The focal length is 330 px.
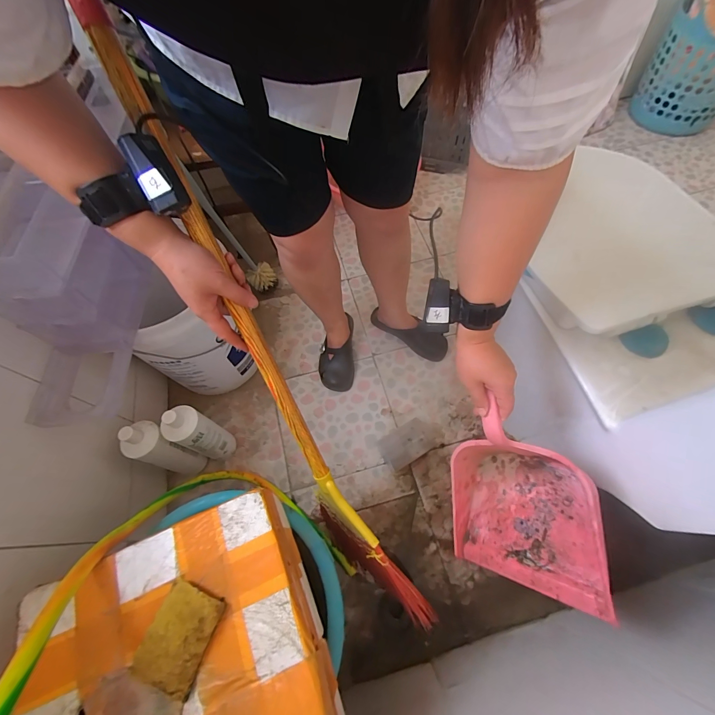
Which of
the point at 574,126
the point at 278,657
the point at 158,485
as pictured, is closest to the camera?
the point at 574,126

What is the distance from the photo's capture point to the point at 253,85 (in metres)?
0.38

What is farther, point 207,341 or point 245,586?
point 207,341

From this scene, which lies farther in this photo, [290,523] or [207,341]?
[207,341]

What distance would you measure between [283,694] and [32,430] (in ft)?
1.89

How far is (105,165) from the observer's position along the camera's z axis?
0.32 m

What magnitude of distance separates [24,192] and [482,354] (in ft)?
2.24

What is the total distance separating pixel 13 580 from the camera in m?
0.44

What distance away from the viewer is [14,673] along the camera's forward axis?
26.1cm

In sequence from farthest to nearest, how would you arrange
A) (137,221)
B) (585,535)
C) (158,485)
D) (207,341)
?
(158,485) → (207,341) → (585,535) → (137,221)

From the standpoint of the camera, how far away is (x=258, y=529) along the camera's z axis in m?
0.41

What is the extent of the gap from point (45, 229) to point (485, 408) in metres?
0.64

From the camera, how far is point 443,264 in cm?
112.6

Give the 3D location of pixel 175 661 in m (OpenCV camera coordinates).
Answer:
(-0.189, 0.317, 0.343)

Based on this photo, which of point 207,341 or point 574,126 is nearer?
point 574,126

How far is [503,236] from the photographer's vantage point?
34.4 cm

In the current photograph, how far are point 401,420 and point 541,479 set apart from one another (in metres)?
0.39

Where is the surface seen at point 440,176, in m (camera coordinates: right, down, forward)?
(0.334, -0.726, 1.320)

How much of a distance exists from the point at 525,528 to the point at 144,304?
79.6cm

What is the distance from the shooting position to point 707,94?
1.23 metres

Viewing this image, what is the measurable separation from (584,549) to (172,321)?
77.1 centimetres

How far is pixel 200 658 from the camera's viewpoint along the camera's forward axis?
1.157ft

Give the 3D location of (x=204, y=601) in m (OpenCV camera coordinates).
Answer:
(-0.169, 0.270, 0.364)
